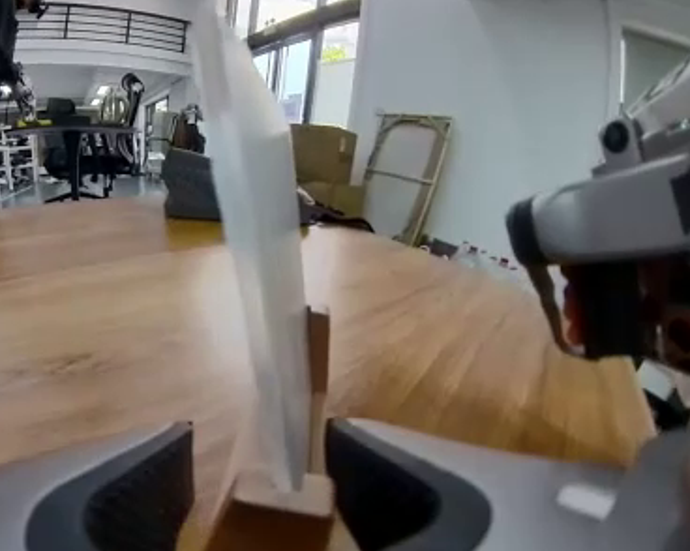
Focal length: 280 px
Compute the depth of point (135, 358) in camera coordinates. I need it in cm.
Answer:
14.1 centimeters
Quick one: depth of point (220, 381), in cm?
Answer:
15.2 centimeters
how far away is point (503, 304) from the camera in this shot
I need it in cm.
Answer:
40.9 centimeters
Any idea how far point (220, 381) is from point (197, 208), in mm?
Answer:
422 millimeters
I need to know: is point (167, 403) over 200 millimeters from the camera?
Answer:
no
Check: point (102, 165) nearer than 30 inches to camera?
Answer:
no
